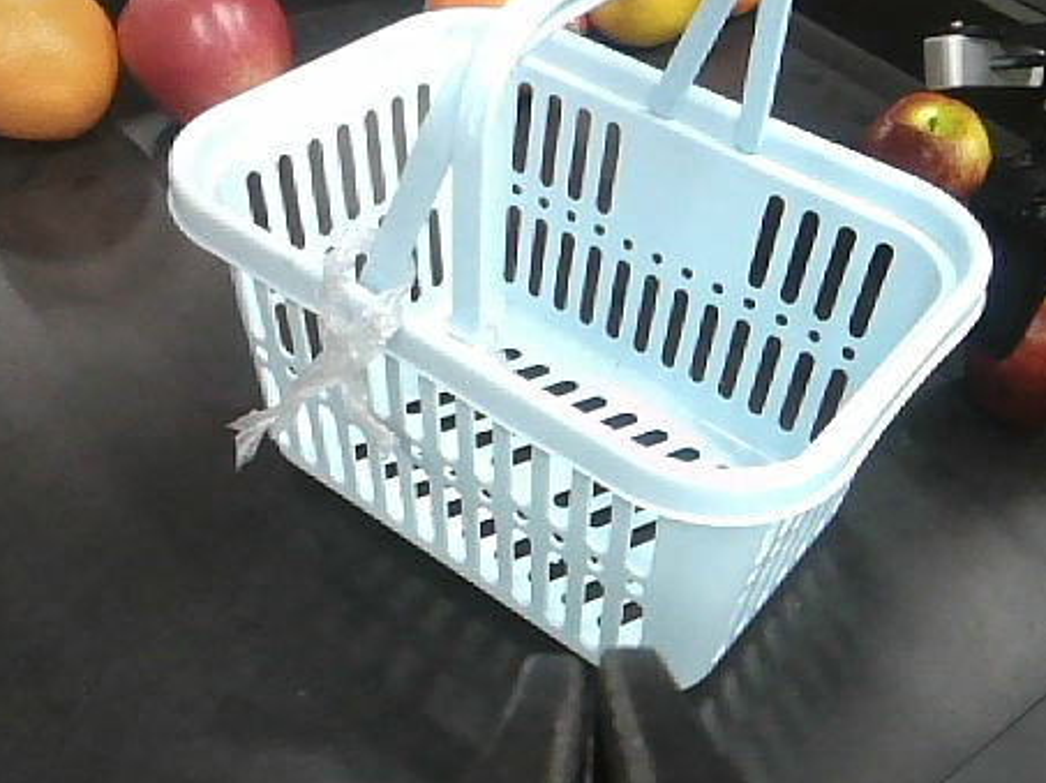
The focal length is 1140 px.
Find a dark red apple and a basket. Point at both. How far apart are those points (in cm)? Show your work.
Dark red apple: at (199, 28), depth ≈ 63.6 cm
Basket: at (643, 308), depth ≈ 54.7 cm
Difference across the image ≈ 29.1 cm
Depth difference = 63.6 − 54.7 = 8.9 cm
Straight-line distance = √(difference across the image² + depth difference²) = √(29.1² + 8.9²) = 30.4 cm
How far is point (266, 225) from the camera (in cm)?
47.3
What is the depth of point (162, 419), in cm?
52.6
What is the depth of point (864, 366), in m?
0.465
